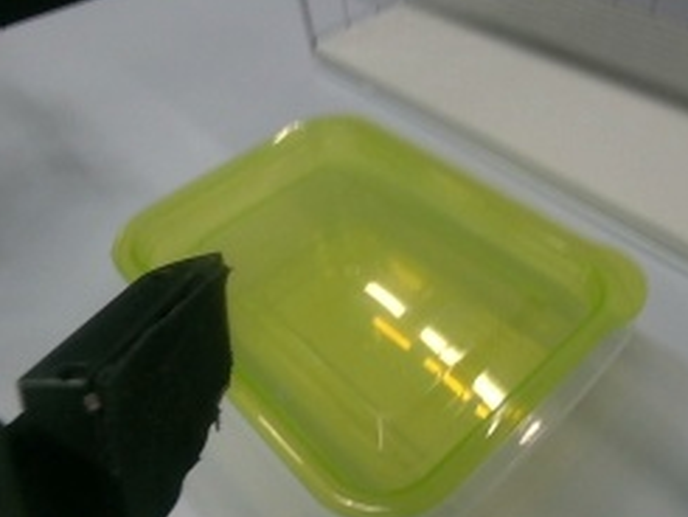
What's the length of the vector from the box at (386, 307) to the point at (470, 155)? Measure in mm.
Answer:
103
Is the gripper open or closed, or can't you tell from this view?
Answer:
Can't tell from this view
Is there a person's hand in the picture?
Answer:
No, there is no hand in view.
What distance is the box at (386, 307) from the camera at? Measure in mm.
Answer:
244
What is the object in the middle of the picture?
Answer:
A plastic container with a translucent green lid
